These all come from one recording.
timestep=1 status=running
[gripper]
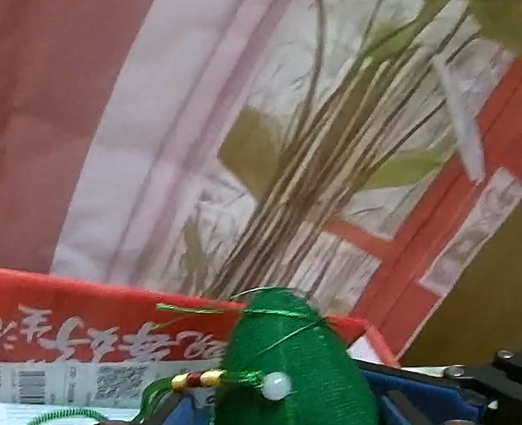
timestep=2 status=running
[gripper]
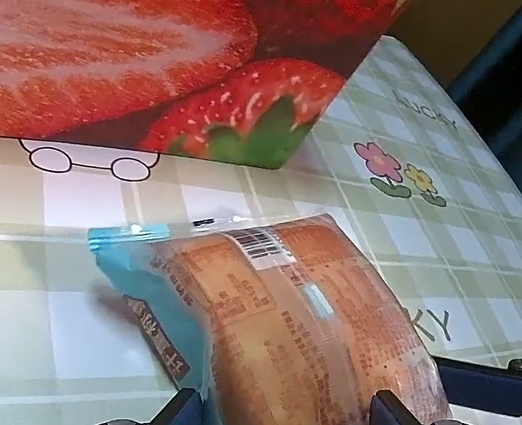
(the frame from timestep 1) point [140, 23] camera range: 32.5 centimeters
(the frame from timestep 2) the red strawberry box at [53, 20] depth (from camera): 17.2 centimeters
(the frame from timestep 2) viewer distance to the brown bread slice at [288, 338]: 14.7 centimeters
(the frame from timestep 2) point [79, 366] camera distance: 16.0 centimeters
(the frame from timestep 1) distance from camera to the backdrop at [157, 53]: 34.0 centimeters
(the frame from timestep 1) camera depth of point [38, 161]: 36.2 centimeters
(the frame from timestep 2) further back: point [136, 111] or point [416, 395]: point [136, 111]
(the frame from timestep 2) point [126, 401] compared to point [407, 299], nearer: point [126, 401]
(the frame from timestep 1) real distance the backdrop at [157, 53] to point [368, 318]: 33.4 centimeters
